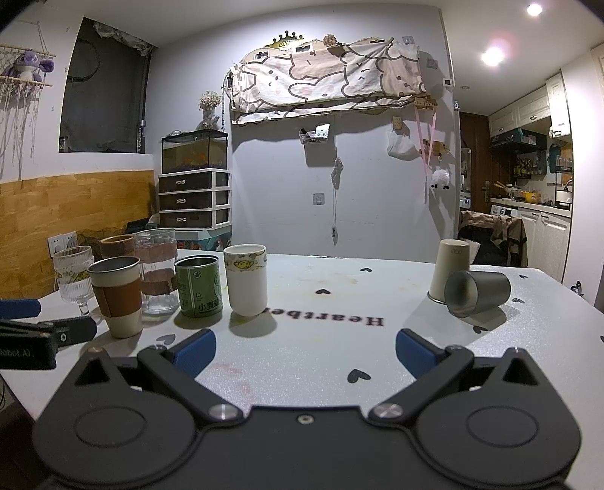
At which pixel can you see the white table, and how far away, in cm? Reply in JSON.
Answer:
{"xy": [321, 362], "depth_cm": 30.2}

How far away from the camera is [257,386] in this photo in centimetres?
26.1

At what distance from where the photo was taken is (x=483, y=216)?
1.19m

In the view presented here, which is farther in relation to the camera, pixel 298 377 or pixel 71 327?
pixel 298 377

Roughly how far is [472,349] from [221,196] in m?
1.26

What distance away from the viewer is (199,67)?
1.25 metres

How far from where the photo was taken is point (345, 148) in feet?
3.99

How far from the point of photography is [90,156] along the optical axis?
99.7 centimetres

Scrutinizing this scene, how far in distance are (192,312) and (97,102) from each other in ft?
4.81

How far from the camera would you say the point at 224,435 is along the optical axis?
0.05 meters

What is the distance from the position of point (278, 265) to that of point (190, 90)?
1.32m

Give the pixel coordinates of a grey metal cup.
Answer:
[477,294]

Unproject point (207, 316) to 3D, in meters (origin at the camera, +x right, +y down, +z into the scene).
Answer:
(-0.157, 0.086, 0.411)

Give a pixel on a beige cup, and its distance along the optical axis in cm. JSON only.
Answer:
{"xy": [446, 270], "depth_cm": 43.5}

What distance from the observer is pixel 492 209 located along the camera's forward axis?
2.68 meters

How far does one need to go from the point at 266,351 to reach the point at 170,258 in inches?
9.00

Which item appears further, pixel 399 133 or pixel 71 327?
pixel 399 133

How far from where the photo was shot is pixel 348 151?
121.9cm

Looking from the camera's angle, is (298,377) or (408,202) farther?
(408,202)

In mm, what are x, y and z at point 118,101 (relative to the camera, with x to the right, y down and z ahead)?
(-1103, -932, 1155)
